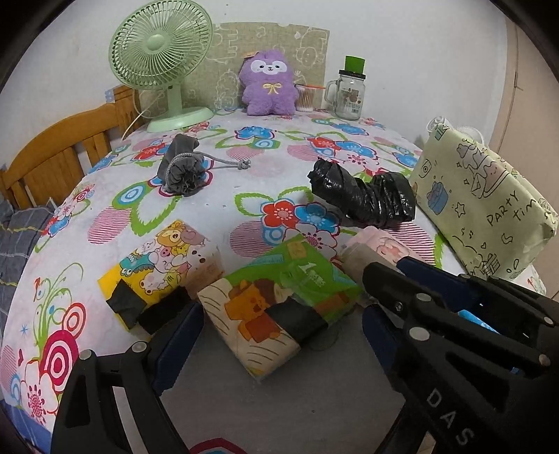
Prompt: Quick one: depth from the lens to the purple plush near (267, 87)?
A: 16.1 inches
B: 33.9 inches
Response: A

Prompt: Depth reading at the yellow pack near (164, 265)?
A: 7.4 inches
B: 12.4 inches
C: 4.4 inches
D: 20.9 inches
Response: C

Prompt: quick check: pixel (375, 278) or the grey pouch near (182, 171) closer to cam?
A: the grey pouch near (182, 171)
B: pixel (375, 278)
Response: B

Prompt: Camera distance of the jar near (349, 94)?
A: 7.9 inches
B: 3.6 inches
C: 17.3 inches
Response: C

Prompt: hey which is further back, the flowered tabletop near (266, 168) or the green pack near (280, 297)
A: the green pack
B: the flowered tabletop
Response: B

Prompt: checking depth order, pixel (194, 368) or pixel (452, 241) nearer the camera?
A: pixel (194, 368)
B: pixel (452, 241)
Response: A

